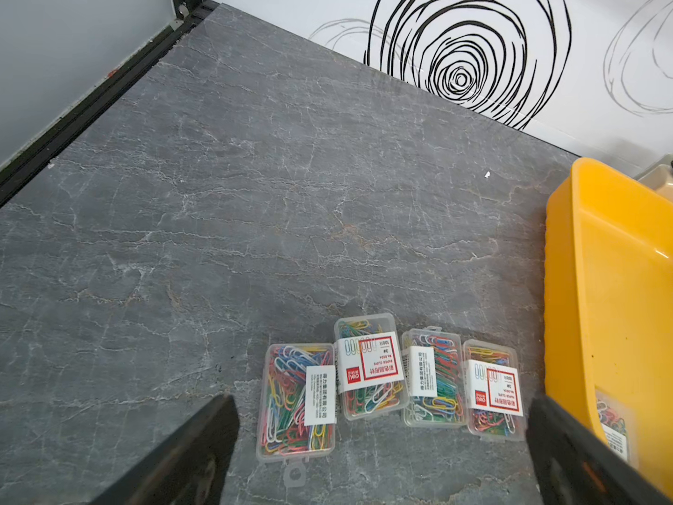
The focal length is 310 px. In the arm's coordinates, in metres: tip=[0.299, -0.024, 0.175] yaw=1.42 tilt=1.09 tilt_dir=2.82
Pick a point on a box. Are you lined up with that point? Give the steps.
Box: at (375, 366)
Where the gripper would land if lowered straight down: (316, 432)
Offset right in the picture ≈ 0.040 m
Offset up in the picture ≈ 0.042 m
Picture right, in the arm's axes = (cos(yaw), sin(yaw)) = (cos(1.42), sin(1.42)) = (0.150, 0.989)
Picture up, in the arm's axes = (-sin(yaw), cos(yaw)) = (-0.989, 0.150)
Move = offset right × picture right + offset up × picture up = 0.040 × (0.150, 0.989) + 0.042 × (-0.989, 0.150) = (-0.036, 0.046) m
Goal = tip + move = (0.299, -0.024) + (-0.036, 0.046) = (0.263, 0.022) m
Distance to move = √((-0.036)² + 0.046²) = 0.058 m
Lined up (within 0.02 m)? 0.058 ≥ 0.02, so no
